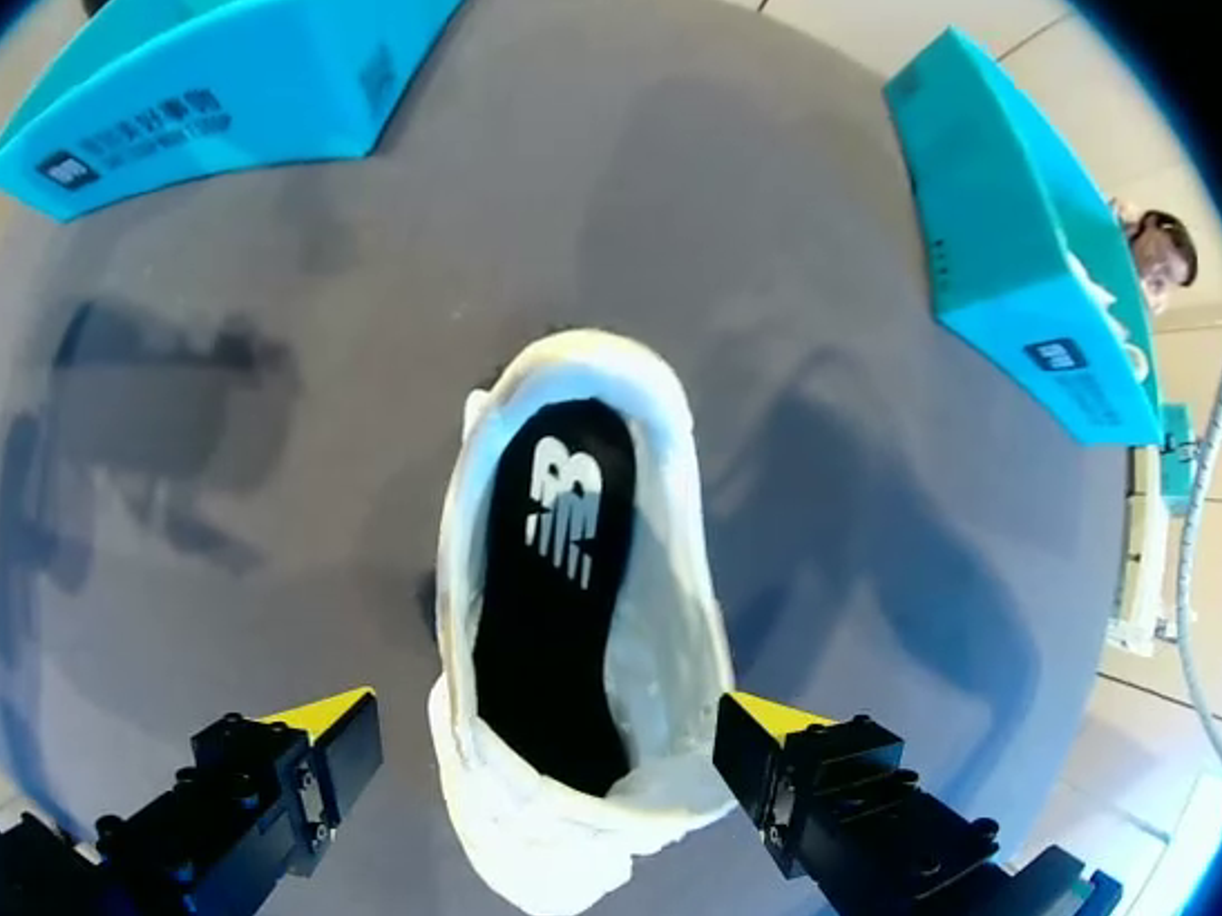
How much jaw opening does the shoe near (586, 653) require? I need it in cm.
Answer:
9.0 centimeters
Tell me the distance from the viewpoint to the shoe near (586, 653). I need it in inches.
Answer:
7.8 inches from the camera.
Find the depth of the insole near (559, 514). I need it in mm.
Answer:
191 millimeters.
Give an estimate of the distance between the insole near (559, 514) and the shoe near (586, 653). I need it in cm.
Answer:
Somewhere around 6.1 centimeters.
